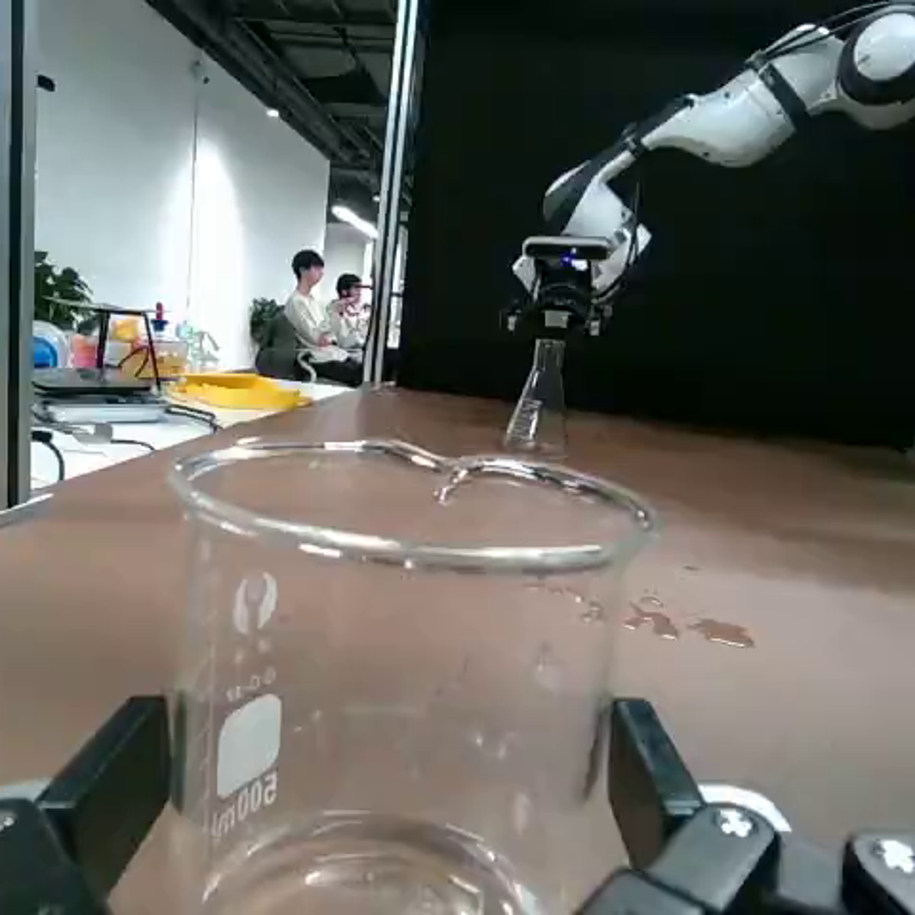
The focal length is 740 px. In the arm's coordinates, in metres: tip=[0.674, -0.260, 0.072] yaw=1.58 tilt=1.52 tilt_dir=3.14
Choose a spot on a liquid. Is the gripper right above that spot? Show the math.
Liquid: at (340, 862)
Going straight down, the gripper lands at: (395, 707)
Offset right in the picture ~ -0.008 m
Offset up in the picture ~ -0.010 m
Picture right, in the arm's axes = (cos(yaw), sin(yaw)) = (cos(1.58), sin(1.58)) = (-0.009, 1.000)
Picture up, in the arm's axes = (-sin(yaw), cos(yaw)) = (-1.000, -0.009)
Move = offset right * picture right + offset up * picture up = -0.008 * (-0.009, 1.000) + (-0.010) * (-1.000, -0.009) = (0.010, -0.008) m
New position = tip + move = (0.674, -0.260) + (0.010, -0.008) = (0.684, -0.268) m
Length of the move = sqrt(0.010**2 + (-0.008)**2) = 0.013 m
Lined up (within 0.02 m)? 0.013 < 0.02, so yes
